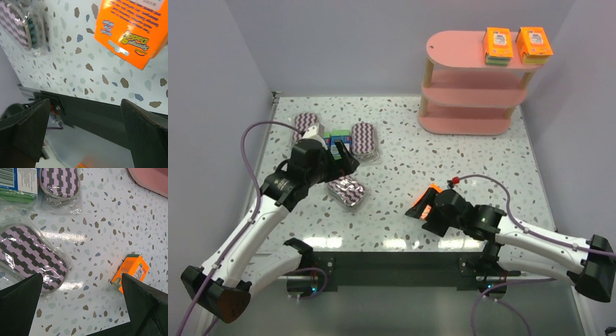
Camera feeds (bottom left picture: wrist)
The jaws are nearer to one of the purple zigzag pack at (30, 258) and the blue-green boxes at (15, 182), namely the purple zigzag pack.
